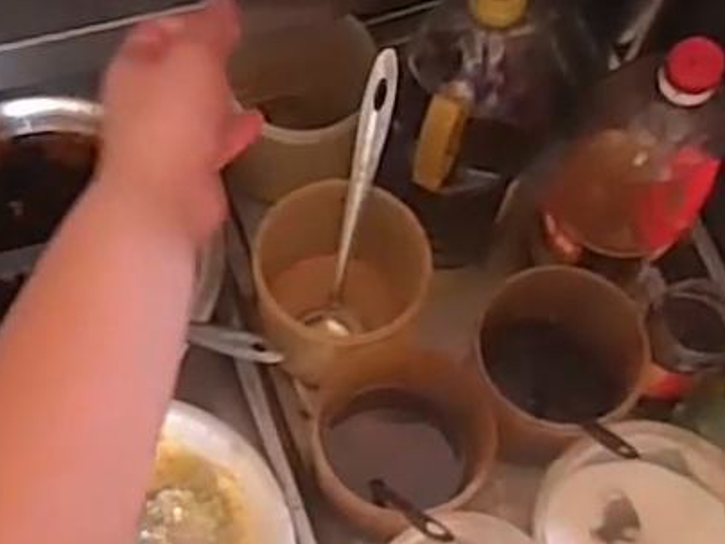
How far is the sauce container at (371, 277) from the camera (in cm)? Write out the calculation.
Edge pixels: (261, 329), (425, 232)
True span ≈ 14.6 cm
Apparent span = √((425 - 261)² + (329 - 232)²) = 191 px
Focal length ≈ 1060 px
Distance = focal length · true span / apparent span = 1060 · 14.6 / 191 = 81.0 cm
